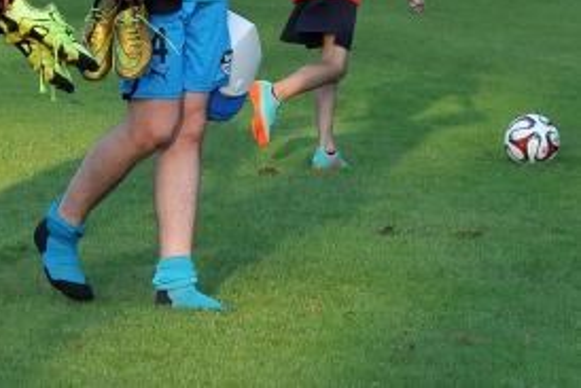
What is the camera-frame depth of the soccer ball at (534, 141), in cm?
1996.3
